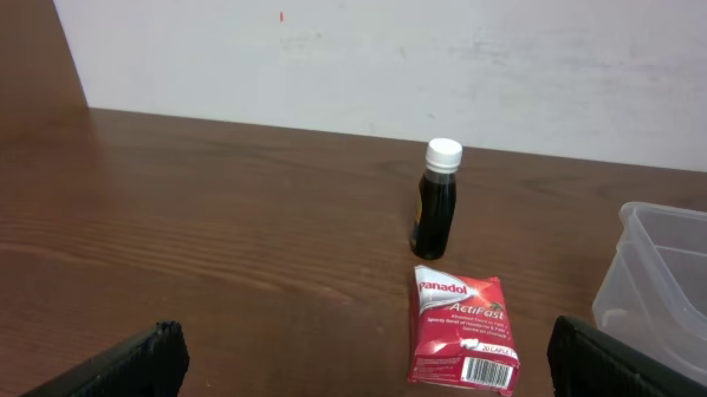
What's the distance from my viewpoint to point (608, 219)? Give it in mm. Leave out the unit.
442
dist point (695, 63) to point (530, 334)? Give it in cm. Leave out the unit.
44
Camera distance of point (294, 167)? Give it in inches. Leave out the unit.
20
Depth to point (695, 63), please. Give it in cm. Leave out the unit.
47
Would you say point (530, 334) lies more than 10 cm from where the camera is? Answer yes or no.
Yes
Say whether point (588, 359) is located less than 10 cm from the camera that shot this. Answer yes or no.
Yes
